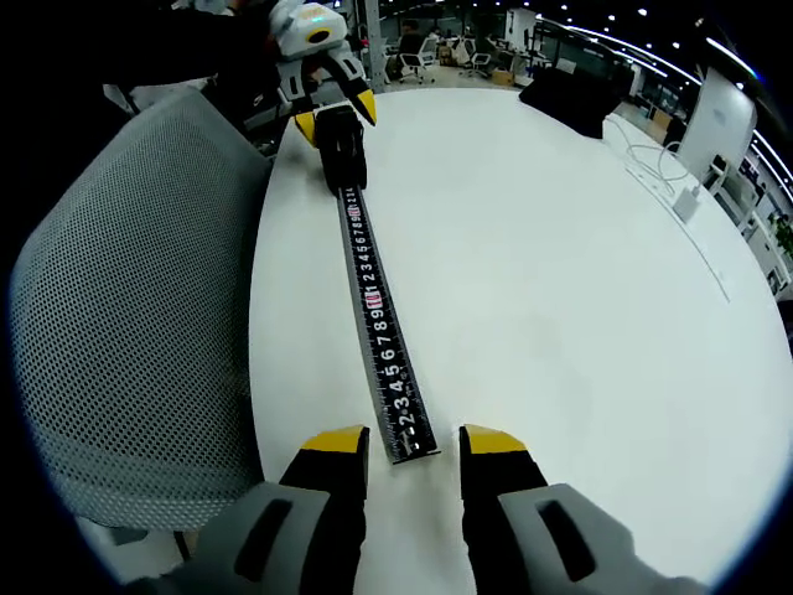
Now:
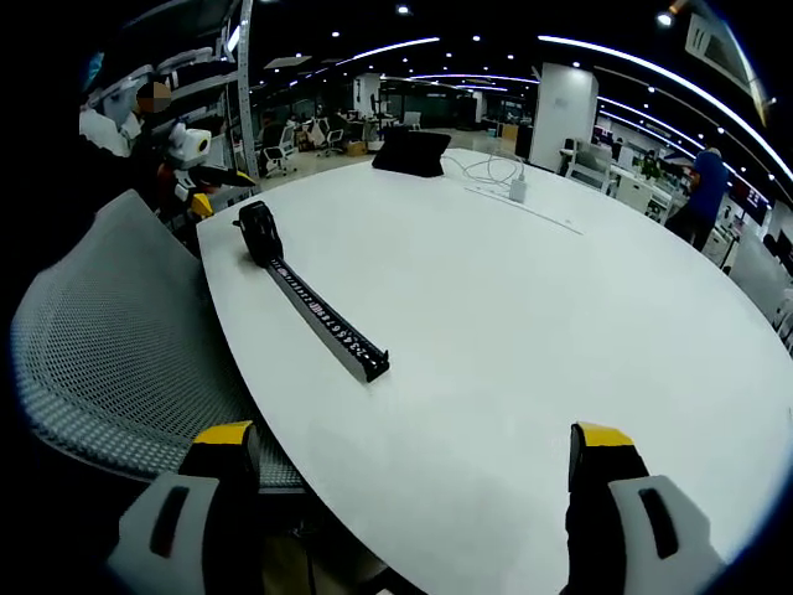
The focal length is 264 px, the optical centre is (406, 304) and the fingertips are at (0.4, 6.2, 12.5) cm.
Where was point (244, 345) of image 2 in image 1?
[266, 310]
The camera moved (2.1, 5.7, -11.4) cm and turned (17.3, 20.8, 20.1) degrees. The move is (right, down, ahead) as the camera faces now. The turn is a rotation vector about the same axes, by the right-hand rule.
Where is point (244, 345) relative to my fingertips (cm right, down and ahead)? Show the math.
In image 1: (266, 310)
Lens distortion: large, but it has little effect on this depth
Without the rotation = (266, 310) rotated by (-17.3, -20.8, -20.1) degrees = (115, 504)
Shift in y = 504 - 345 = 159 px
Pixels from centre = 504 - 304 = 200 px
Depth = (focal length * move down - pixels from centre * move ahead) / shift = (264 * 5.7 - 200 * (-11.4)) / 159 = (1504.8 - (-2280)) / 159 = 3784.8 / 159 = 23.8 cm
Right of the camera ~ -17.0 cm
Down from the camera ~ 4.3 cm
Offset = (right, down, depth) - fingertips = (-17.0, 4.3, 23.8) - (0.4, 6.2, 12.5) = (-17.4, -1.9, 11.3) cm
Is that point where the fingertips would close? no
